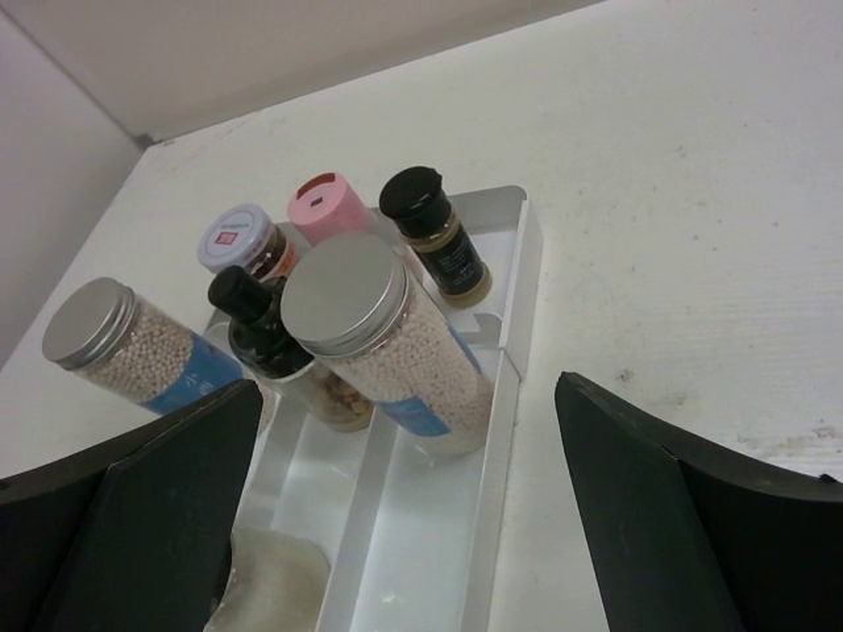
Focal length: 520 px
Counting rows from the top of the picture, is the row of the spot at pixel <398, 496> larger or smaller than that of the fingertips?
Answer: larger
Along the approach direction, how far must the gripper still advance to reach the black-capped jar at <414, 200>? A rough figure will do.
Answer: 17 cm
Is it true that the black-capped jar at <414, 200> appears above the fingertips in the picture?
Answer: yes
